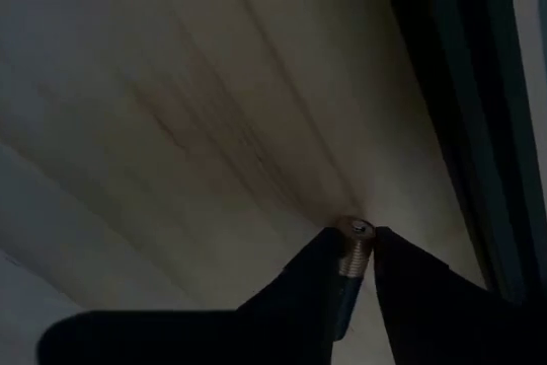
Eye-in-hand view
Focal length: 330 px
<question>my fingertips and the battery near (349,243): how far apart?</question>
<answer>0.6cm</answer>
